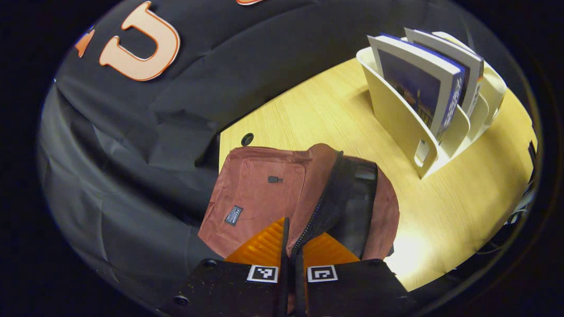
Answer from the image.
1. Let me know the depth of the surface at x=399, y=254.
0.208 m
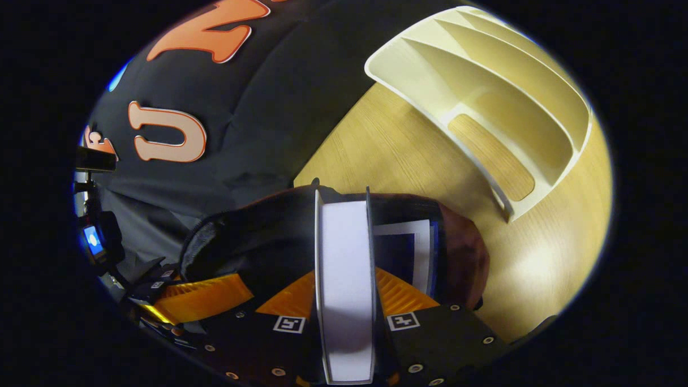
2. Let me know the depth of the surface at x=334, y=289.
0.100 m
